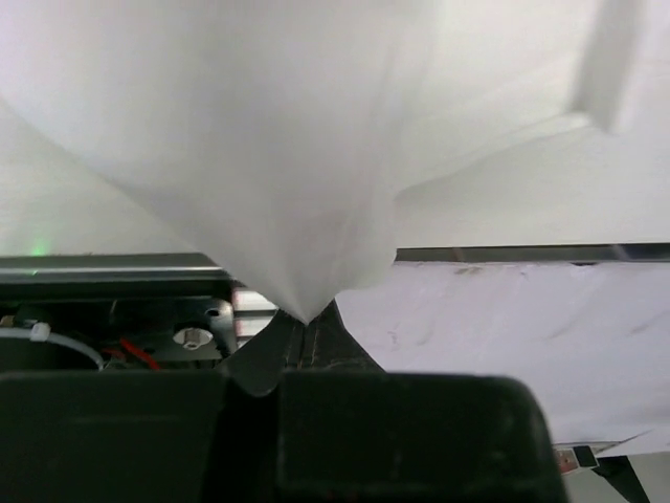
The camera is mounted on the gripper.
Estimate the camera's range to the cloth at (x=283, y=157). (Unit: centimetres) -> about 14.3 cm
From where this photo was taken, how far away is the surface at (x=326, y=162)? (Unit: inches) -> about 5.8 in
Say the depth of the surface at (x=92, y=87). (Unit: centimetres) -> about 11.7 cm
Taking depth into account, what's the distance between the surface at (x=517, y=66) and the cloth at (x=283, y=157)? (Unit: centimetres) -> about 7.9 cm
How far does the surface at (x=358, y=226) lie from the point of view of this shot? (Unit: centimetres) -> about 17.2 cm
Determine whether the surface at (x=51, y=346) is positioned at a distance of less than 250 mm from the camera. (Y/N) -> Y
